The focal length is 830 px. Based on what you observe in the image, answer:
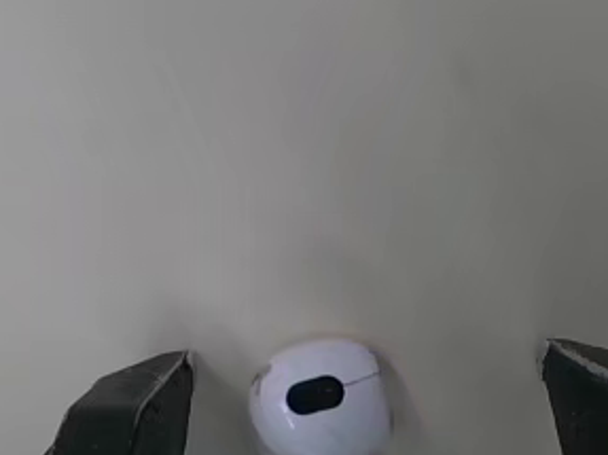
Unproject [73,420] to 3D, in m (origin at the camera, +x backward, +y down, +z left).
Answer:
(-0.079, 0.019, 0.022)

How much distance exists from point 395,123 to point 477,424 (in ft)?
0.127

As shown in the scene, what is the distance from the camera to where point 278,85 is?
9.4 centimetres

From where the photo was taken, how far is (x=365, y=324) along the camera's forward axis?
99 mm

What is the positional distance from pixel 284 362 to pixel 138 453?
0.026 metres

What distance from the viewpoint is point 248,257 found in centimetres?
9.8

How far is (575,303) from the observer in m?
0.099

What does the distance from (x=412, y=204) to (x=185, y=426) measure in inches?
1.45

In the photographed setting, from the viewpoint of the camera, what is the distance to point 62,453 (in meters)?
0.073

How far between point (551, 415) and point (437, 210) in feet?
0.099

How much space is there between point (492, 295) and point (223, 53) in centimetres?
4.2

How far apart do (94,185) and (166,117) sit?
12mm

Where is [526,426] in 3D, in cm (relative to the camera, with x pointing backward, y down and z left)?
(-10.2, 2.5, -2.8)

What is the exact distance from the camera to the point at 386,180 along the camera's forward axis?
96mm

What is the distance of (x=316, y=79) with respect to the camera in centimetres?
9.4

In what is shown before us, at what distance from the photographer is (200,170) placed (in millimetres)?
96

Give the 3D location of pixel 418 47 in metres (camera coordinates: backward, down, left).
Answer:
(-0.093, -0.020, -0.013)

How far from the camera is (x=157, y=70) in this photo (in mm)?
94
